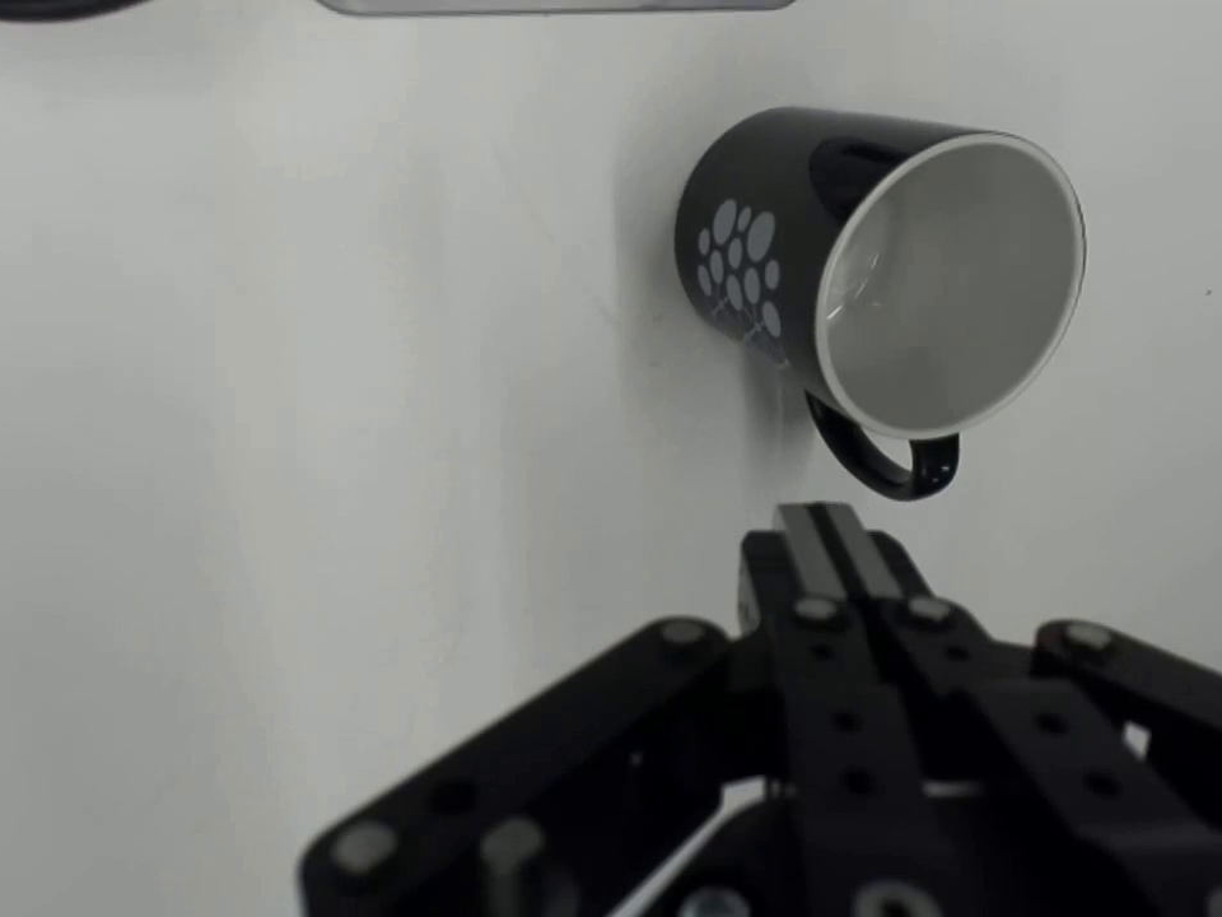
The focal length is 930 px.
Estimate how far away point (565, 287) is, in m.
0.312
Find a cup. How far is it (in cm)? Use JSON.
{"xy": [877, 243], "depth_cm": 32.7}
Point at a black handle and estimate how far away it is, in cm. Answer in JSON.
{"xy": [900, 482], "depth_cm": 30.4}
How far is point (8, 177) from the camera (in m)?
0.248
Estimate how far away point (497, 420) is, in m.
0.323
